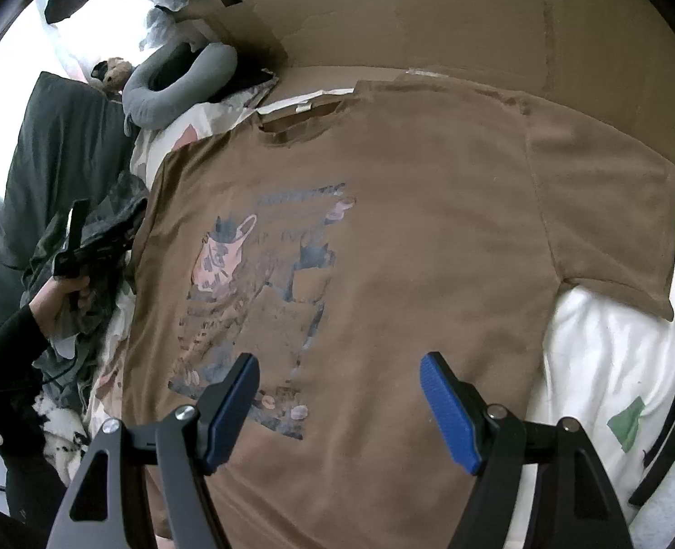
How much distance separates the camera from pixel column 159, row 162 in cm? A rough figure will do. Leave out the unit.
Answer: 44
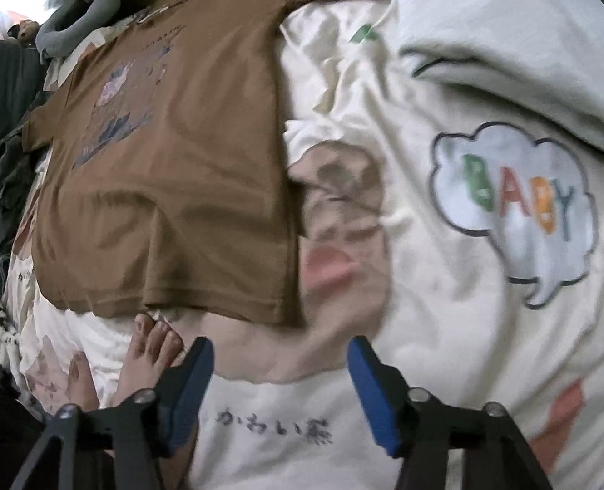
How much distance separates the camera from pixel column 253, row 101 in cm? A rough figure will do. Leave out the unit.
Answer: 23
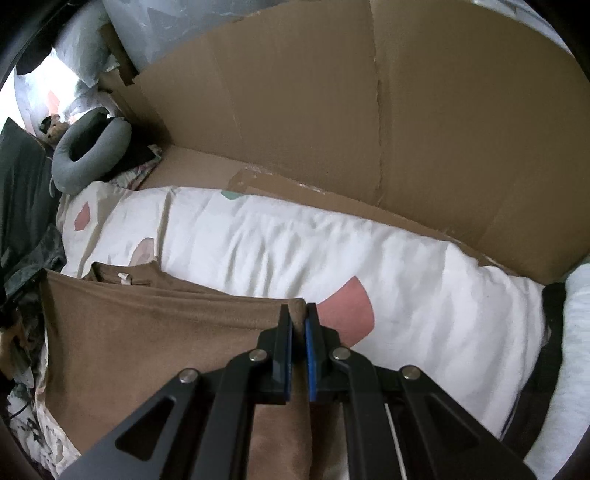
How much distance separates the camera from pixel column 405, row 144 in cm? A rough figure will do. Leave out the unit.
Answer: 16
